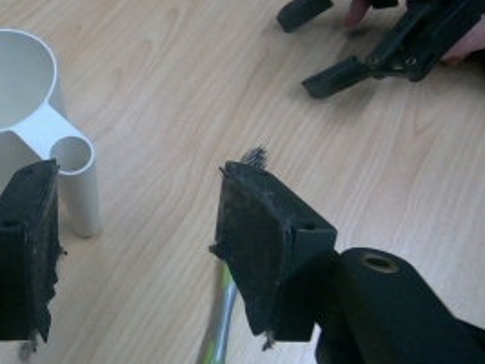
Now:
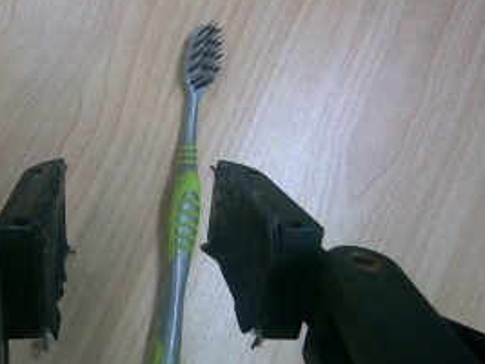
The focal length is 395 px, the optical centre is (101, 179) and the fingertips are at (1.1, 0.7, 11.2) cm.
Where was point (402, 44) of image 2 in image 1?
[388, 179]
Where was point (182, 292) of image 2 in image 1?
[230, 310]
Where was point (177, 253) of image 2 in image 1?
[228, 283]
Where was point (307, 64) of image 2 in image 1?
[323, 182]
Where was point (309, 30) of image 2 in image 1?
[324, 162]
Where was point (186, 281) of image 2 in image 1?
[233, 303]
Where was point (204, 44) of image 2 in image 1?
[255, 158]
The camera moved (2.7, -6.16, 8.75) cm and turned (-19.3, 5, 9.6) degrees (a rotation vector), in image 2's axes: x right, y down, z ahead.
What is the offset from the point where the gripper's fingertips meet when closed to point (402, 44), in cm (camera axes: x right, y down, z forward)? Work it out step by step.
In image 1: (388, 179)
Lens distortion: small
With the camera's turn undone = (388, 179) rotated by (19.3, -5, -9.6) degrees = (343, -2)
Shift in x = 343 - 402 = -59 px
Pixels from centre = 343 - 101 = 242 px
Depth = (focal length × move right - pixels from centre × move ahead) / shift = (395 × 2.7 - 242 × 8.75) / (-59) = (1066.5 - 2117.5) / (-59) = -1051 / (-59) = 17.8 cm
Right of the camera ≈ 13.7 cm
Down from the camera ≈ -6.2 cm
From the fingertips = (right, down, depth) - fingertips = (13.7, -6.2, 17.8) - (1.1, 0.7, 11.2) = (12.6, -6.9, 6.6) cm
Between the fingers? no
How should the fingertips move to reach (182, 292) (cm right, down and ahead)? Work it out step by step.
In image 1: (230, 310)
Lens distortion: small
With the camera's turn undone = (230, 310) rotated by (19.3, -5, -9.6) degrees = (196, 153)
Shift in y = 153 - 292 = -139 px
Pixels from centre = 153 - 179 = -26 px
Depth = (focal length × move down - pixels from centre × move ahead) / shift = (395 × (-6.16) - (-26) × 8.75) / (-139) = (-2433.2 - (-227.5)) / (-139) = -2205.7 / (-139) = 15.9 cm
Right of the camera = (x - centre x) × depth / focal length = (182 - 101) × 15.9 / 395 = 3.3 cm
Down from the camera = (y - centre y) × depth / focal length = (292 - 179) × 15.9 / 395 = 4.5 cm
From the fingertips = (right, down, depth) - fingertips = (3.3, 4.5, 15.9) - (1.1, 0.7, 11.2) = (2.2, 3.8, 4.7) cm
Between the fingers? no
